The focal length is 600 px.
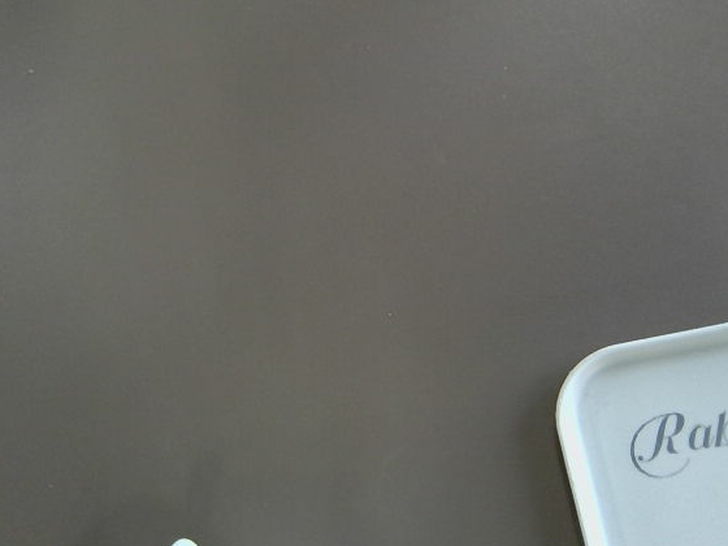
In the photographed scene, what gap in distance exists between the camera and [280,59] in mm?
367

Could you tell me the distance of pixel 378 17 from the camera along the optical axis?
348 mm

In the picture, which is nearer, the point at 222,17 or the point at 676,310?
the point at 676,310

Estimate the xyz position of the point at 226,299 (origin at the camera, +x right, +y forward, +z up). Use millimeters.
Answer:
(-81, 360, -16)

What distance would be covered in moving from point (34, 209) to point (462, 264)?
0.299m

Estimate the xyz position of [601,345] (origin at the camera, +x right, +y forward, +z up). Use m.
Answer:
(0.115, 0.288, -0.035)

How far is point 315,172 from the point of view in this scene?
13.78 inches

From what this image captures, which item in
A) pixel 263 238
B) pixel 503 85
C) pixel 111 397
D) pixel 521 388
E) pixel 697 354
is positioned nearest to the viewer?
pixel 697 354

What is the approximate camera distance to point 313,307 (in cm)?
34.1

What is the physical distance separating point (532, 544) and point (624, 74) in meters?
0.236

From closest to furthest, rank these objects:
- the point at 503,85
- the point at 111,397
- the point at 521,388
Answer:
1. the point at 521,388
2. the point at 503,85
3. the point at 111,397

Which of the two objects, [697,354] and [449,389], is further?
[449,389]

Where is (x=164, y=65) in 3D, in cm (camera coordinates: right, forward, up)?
(-13.0, 39.6, 13.6)

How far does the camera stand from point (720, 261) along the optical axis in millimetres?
275

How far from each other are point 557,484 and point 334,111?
9.20 inches

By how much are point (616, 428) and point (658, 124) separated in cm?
14.9

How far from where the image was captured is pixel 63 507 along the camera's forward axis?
38.3cm

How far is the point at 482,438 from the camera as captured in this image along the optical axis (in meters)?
0.301

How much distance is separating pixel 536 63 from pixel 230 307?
8.62 inches

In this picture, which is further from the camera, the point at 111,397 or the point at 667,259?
the point at 111,397

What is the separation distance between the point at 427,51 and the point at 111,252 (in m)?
0.234

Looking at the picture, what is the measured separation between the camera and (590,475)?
0.279 meters

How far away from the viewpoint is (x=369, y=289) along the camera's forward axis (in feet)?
1.084
